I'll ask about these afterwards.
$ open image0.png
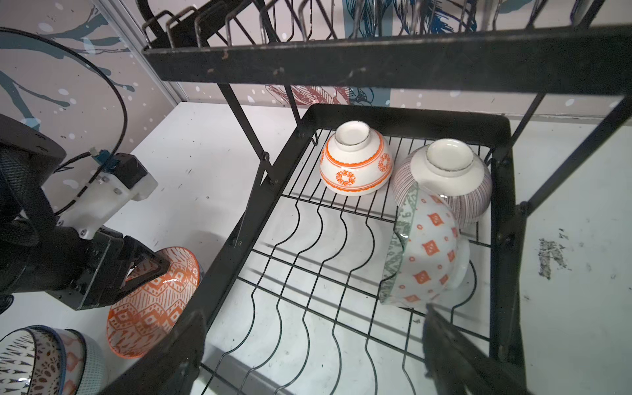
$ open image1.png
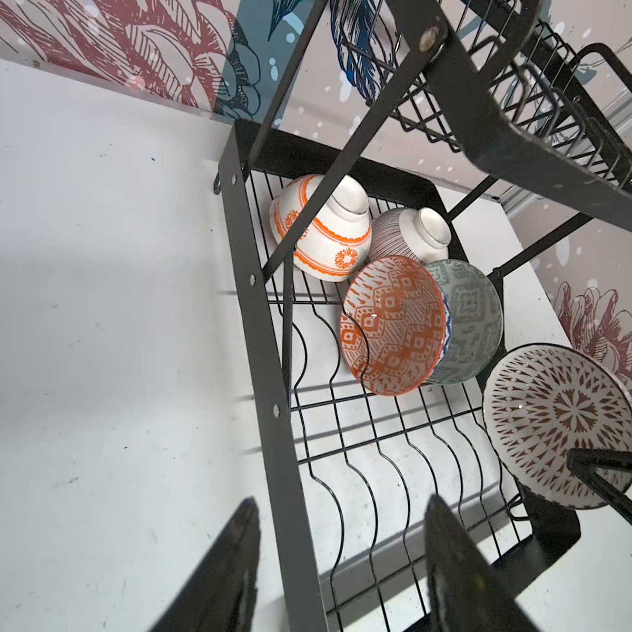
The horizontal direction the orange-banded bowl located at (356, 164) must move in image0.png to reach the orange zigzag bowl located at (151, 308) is left.
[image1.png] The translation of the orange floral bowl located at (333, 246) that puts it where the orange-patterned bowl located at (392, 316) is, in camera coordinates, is 5.9 cm to the right, 6.2 cm down and 2.5 cm forward.
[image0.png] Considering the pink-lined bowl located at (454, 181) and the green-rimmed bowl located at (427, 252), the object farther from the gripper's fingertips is the pink-lined bowl.
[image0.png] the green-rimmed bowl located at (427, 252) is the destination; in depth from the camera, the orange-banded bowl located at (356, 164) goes closer
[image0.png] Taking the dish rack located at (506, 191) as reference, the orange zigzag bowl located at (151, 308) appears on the left side in the photo.
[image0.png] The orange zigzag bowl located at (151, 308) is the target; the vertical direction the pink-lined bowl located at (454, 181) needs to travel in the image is down.
